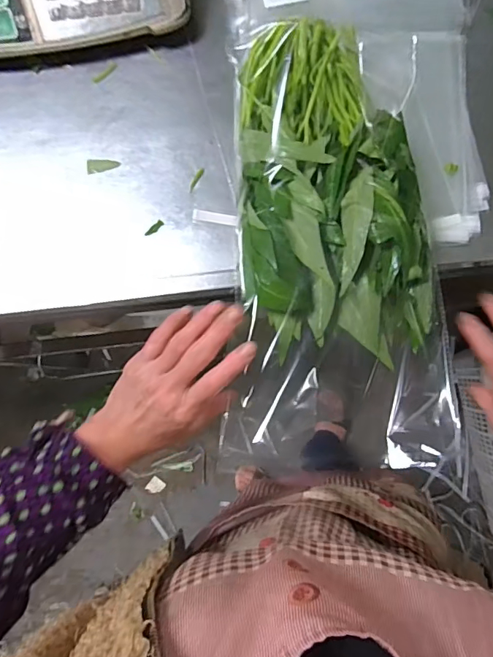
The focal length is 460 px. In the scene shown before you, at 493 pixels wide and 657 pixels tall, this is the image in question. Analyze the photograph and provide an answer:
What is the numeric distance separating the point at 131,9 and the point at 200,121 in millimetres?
136

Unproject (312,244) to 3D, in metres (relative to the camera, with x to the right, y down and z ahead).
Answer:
(0.066, -0.079, 0.436)

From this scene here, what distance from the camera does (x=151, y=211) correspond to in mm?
561

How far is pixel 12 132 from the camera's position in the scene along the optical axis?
0.592 meters

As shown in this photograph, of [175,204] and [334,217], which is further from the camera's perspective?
[175,204]

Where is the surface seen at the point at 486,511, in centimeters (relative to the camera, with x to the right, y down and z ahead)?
(62.6, 47.5, 110.4)

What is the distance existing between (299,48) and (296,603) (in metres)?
0.525

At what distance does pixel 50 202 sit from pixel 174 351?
298 millimetres

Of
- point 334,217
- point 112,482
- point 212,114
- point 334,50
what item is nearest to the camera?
point 112,482

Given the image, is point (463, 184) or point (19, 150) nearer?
point (463, 184)

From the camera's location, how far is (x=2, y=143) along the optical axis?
593mm

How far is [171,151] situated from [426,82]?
316 mm

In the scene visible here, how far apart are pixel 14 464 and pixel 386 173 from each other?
0.413 metres

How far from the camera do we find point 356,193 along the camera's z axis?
0.436m

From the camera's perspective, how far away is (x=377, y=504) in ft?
1.809

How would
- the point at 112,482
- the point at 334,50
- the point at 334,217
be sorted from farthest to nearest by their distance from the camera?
the point at 334,50 → the point at 334,217 → the point at 112,482

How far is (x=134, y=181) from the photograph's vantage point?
1.857 feet

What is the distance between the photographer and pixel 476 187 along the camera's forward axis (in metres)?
0.519

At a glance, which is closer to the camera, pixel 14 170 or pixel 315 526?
pixel 315 526

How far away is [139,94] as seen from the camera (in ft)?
1.890

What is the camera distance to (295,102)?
50.8 cm

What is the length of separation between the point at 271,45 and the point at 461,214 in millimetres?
283

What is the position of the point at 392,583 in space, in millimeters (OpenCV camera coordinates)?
(90, 156, 265)
